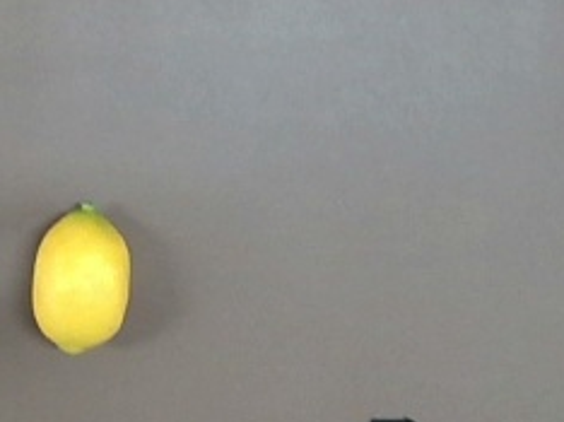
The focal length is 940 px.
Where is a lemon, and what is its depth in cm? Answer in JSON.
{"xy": [83, 280], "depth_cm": 56.0}
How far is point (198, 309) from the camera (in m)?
0.620
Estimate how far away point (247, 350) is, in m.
0.619
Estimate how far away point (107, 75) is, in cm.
62.2
